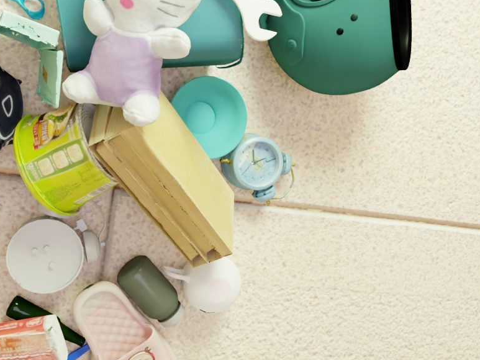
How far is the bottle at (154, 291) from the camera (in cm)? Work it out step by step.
Edge pixels: (125, 263), (178, 321)
Real span ≈ 11.8 cm
Span in the image = √((178 − 125)² + (321 − 263)²) = 79 px
Focal length ≈ 570 px
Distance = focal length × real span / span in the image = 570 × 11.8 / 79 = 85.1 cm
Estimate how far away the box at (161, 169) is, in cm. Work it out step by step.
Edge pixels: (104, 105), (215, 260)
Real span ≈ 25.7 cm
Span in the image = √((215 − 104)² + (260 − 105)²) = 191 px
Distance = focal length × real span / span in the image = 570 × 25.7 / 191 = 76.7 cm
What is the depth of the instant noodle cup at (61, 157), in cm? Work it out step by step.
Edge pixels: (45, 112), (75, 214)
Real span ≈ 14.0 cm
Span in the image = √((75 − 45)² + (214 − 112)²) = 106 px
Distance = focal length × real span / span in the image = 570 × 14.0 / 106 = 75.3 cm
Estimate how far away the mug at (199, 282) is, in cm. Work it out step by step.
Edge pixels: (162, 271), (239, 272)
Real span ≈ 11.7 cm
Span in the image = √((239 − 162)² + (272 − 271)²) = 77 px
Distance = focal length × real span / span in the image = 570 × 11.7 / 77 = 86.6 cm
